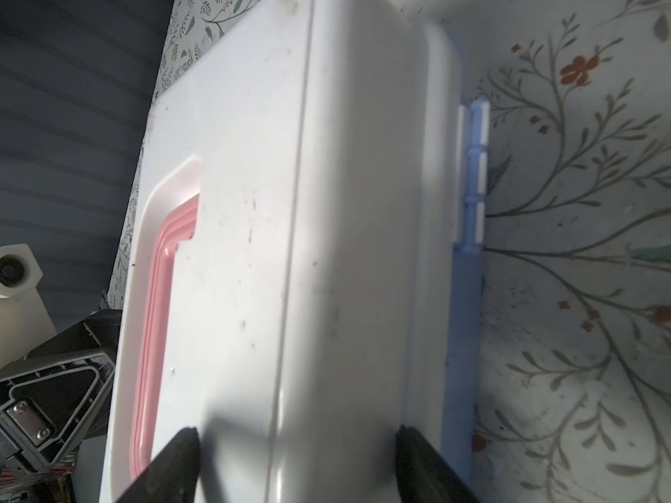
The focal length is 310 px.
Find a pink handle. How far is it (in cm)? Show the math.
Pixel: (179, 224)
Edge pixels: (130, 466), (180, 205)
Span in the image = √((180 − 130)² + (466 − 205)²) = 266 px
Real span ≈ 12.4 cm
Distance from the camera = focal length × real span ÷ span in the image = 310 × 12.4 ÷ 266 = 14.5 cm
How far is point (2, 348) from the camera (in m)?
0.212
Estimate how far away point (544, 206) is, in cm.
14.4
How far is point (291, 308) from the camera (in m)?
0.074
